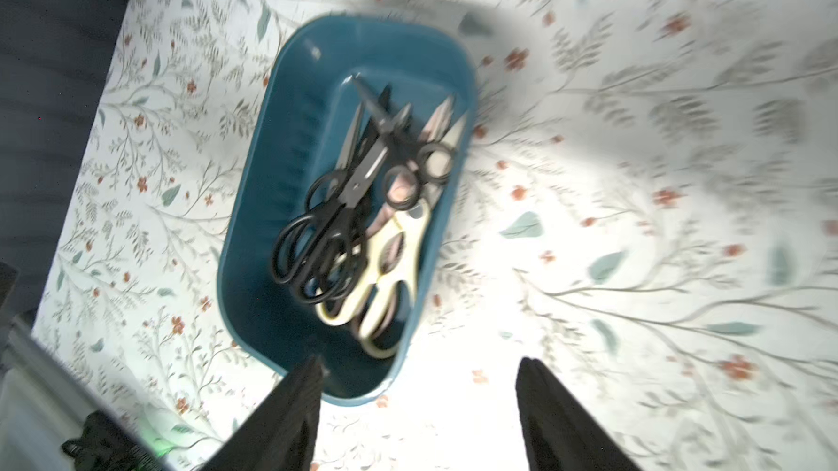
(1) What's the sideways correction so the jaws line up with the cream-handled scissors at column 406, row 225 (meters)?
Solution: left by 0.015 meters
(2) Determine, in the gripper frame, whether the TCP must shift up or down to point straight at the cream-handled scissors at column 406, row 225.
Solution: down
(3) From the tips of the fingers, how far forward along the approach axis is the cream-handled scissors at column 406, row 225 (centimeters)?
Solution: ~15.4 centimeters
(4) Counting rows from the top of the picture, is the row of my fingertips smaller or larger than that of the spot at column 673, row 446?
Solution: smaller
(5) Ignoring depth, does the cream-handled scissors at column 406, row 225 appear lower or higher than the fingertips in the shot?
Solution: higher
